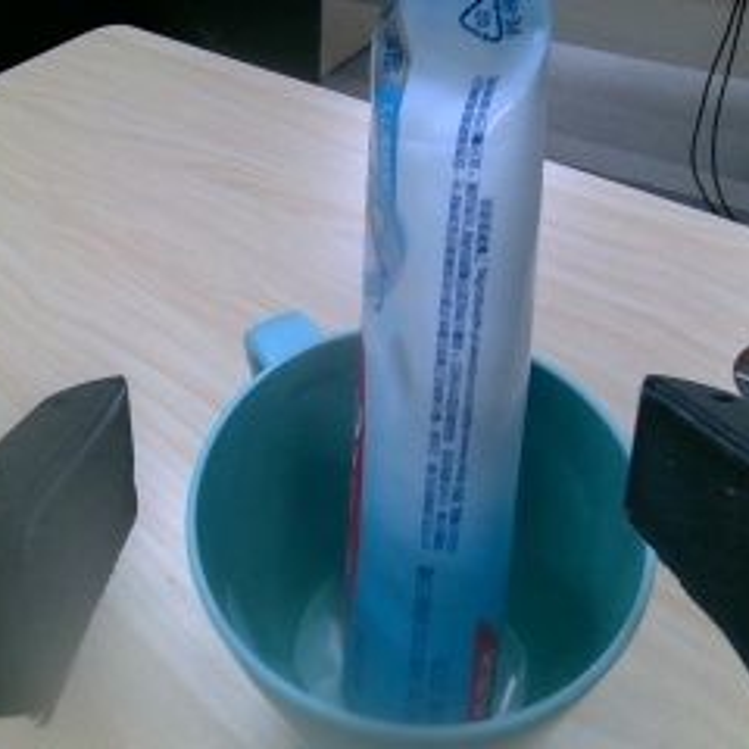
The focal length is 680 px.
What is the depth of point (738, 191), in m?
1.358
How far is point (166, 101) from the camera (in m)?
0.457
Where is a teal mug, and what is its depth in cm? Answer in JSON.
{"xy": [251, 528], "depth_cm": 16.4}
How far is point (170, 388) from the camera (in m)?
0.288
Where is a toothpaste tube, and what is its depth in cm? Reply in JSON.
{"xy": [450, 313], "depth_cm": 10.9}
